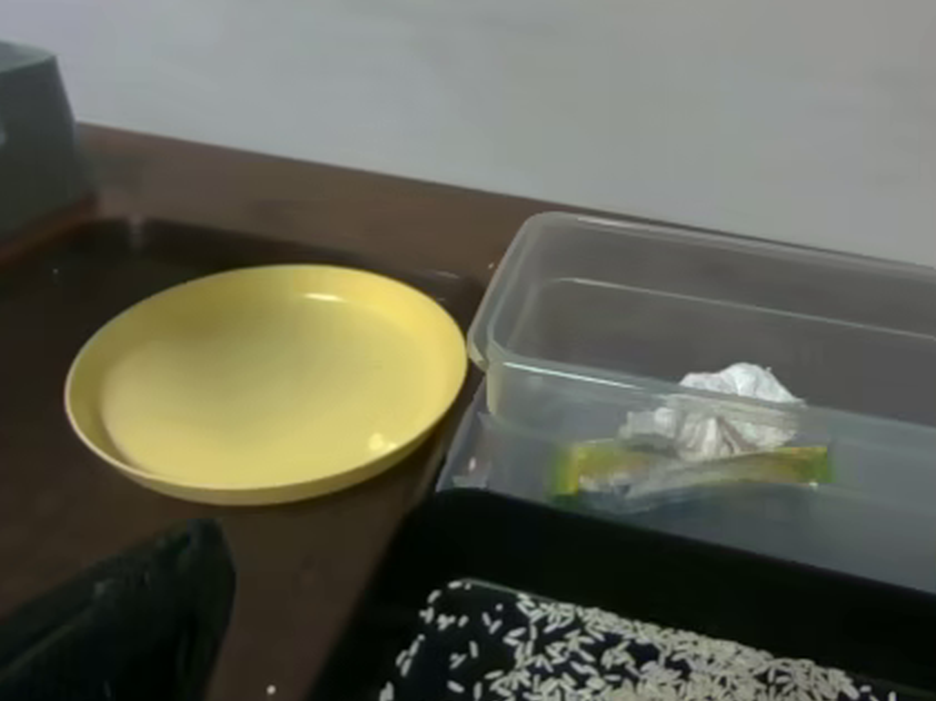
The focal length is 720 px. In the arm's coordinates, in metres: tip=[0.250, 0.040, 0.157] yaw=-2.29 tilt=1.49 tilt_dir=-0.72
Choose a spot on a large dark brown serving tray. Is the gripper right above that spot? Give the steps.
Large dark brown serving tray: pixel (3, 510)
Going straight down, the gripper lands: below the image
Offset right in the image ≈ -0.219 m
Offset up in the image ≈ 0.144 m
Image right, in the arm's axes = (cos(yaw), sin(yaw)) = (cos(-2.29), sin(-2.29)) = (-0.659, -0.752)
Image up, in the arm's axes = (-sin(yaw), cos(yaw)) = (0.752, -0.659)
Move = offset right · image right + offset up · image up = -0.219 · (-0.659, -0.752) + 0.144 · (0.752, -0.659) = (0.253, 0.070) m
Target = tip + move = (0.250, 0.040) + (0.253, 0.070) = (0.503, 0.110) m
Distance to move = √(0.253² + 0.070²) = 0.263 m
Lined up (within 0.02 m)? 0.263 ≥ 0.02, so no
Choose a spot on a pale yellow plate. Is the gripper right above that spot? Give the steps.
Pale yellow plate: pixel (263, 383)
Going straight down, the gripper lands: below the image
Offset right in the image ≈ -0.147 m
Offset up in the image ≈ 0.235 m
Image right, in the arm's axes = (cos(yaw), sin(yaw)) = (cos(-2.29), sin(-2.29)) = (-0.659, -0.752)
Image up, in the arm's axes = (-sin(yaw), cos(yaw)) = (0.752, -0.659)
Move = offset right · image right + offset up · image up = -0.147 · (-0.659, -0.752) + 0.235 · (0.752, -0.659) = (0.274, -0.044) m
Target = tip + move = (0.250, 0.040) + (0.274, -0.044) = (0.524, -0.004) m
Distance to move = √(0.274² + (-0.044)²) = 0.278 m
Lined up (within 0.02 m)? 0.278 ≥ 0.02, so no
